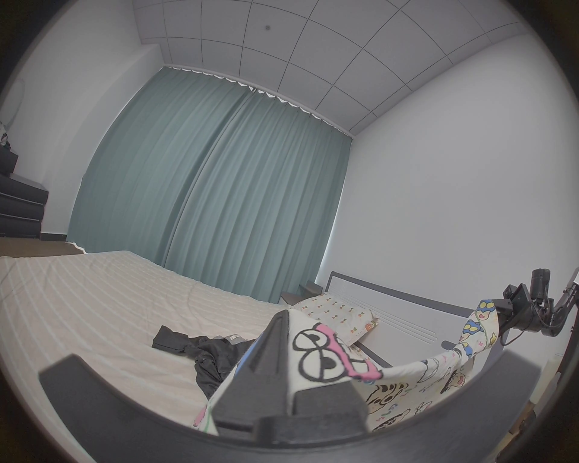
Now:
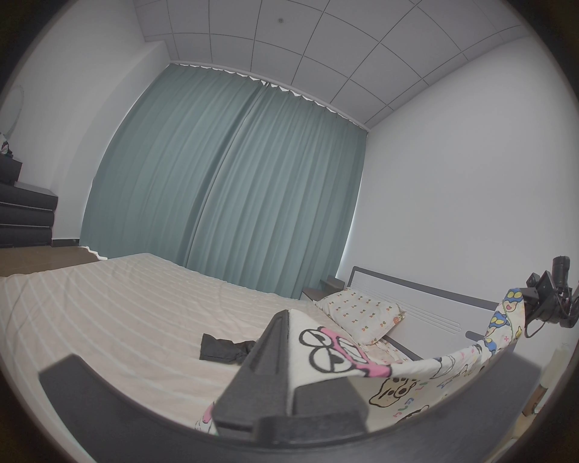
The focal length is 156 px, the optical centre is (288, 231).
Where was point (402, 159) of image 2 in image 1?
[382, 164]
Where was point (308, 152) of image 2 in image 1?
[289, 157]
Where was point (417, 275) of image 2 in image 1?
[392, 280]
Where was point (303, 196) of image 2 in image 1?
[283, 200]
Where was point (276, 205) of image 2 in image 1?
[255, 209]
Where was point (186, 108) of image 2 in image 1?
[174, 111]
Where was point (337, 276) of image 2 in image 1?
[316, 281]
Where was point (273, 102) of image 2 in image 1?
[259, 107]
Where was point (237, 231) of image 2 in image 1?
[215, 233]
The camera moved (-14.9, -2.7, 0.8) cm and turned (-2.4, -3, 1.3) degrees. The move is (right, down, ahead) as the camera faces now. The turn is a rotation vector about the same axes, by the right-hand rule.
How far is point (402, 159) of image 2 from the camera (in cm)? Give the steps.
Match in image 1: (382, 164)
Lens distortion: too large to triangulate
Depth ≈ 129.9 cm
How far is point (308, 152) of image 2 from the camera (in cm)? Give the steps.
Match in image 1: (289, 157)
Lens distortion: small
With the camera's turn undone = (289, 157) rotated by (2.4, 3, -1.3) degrees = (295, 149)
Parallax in x = 295 - 308 = -13 px
Pixels from centre = 295 - 288 = 7 px
Depth = (focal length × move right - pixels from centre × move ahead) / parallax = (156 × (-14.9) - 7 × 0.8) / (-13) = (-2324.4 - 5.6) / (-13) = -2330 / (-13) = 179.2 cm
